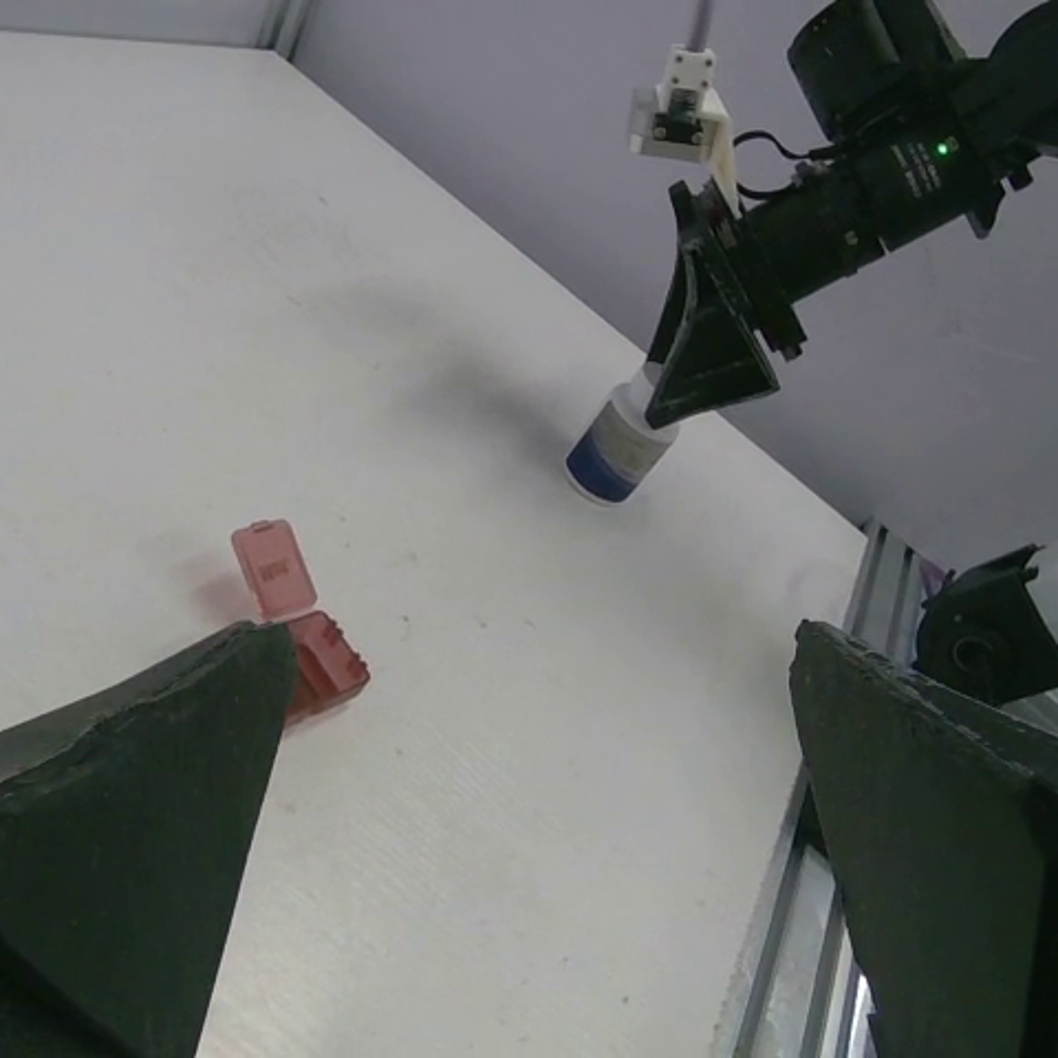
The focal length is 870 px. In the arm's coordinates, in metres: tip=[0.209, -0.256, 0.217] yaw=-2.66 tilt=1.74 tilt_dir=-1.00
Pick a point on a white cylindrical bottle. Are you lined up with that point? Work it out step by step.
White cylindrical bottle: at (618, 450)
Going straight down, the gripper lands at: (223, 1039)
Error right in the image: about 0.131 m
Error up in the image: about 0.345 m
Image right, in the arm's axes = (cos(yaw), sin(yaw)) = (cos(-2.66), sin(-2.66)) = (-0.886, -0.463)
Image up, in the arm's axes = (-sin(yaw), cos(yaw)) = (0.463, -0.886)
Move = error right * image right + error up * image up = 0.131 * (-0.886, -0.463) + 0.345 * (0.463, -0.886) = (0.044, -0.366) m
New position = tip + move = (0.209, -0.256) + (0.044, -0.366) = (0.253, -0.622) m
Length of the move = sqrt(0.044^2 + (-0.366)^2) = 0.369 m
Lined up (within 0.02 m)? 0.369 >= 0.02, so no
